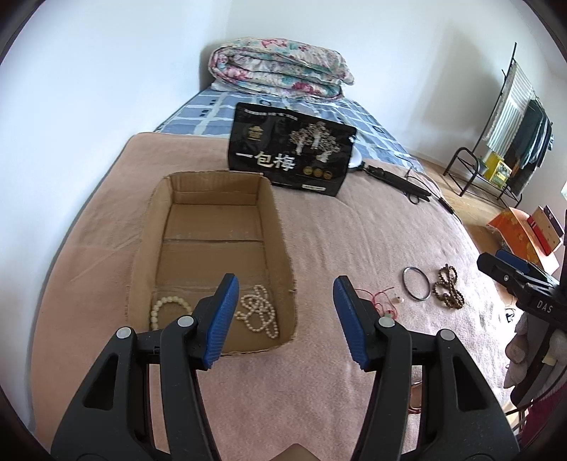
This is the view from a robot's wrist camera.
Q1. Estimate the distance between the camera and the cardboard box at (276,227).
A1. 28.7 centimeters

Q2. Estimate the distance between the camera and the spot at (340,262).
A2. 33.4 centimeters

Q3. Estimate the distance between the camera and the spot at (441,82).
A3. 122.4 centimeters

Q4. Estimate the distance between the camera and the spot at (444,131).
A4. 157.3 centimeters

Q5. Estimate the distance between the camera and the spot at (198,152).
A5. 46.9 centimeters

